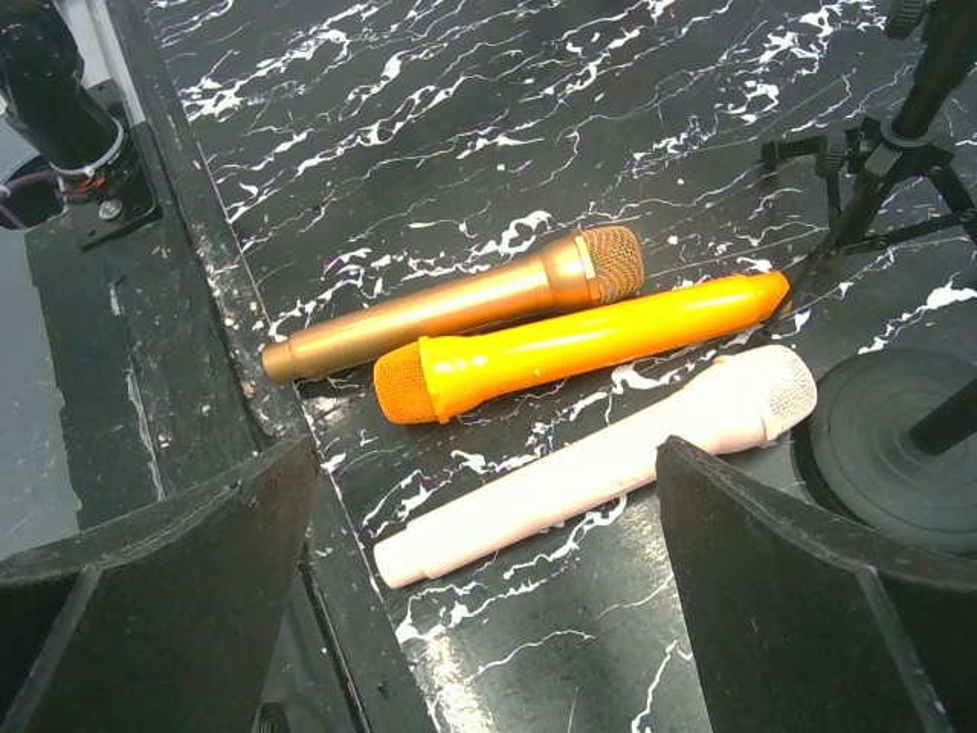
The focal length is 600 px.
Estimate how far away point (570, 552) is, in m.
0.310
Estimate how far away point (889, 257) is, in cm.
35.1
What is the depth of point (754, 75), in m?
0.431
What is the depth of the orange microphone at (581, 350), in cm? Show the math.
Physical span ≈ 21.9 cm
Edge pixels: (378, 391), (770, 313)
Span in the image = sqrt((770 - 378)^2 + (391 - 313)^2) = 400 px
Distance from the camera = focal length * physical span / span in the image = 600 * 21.9 / 400 = 32.9 cm
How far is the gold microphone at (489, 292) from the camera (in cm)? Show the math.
Physical span ≈ 23.1 cm
Edge pixels: (265, 350), (641, 254)
Span in the image = sqrt((641 - 265)^2 + (350 - 254)^2) = 388 px
Distance from the camera = focal length * physical span / span in the image = 600 * 23.1 / 388 = 35.7 cm
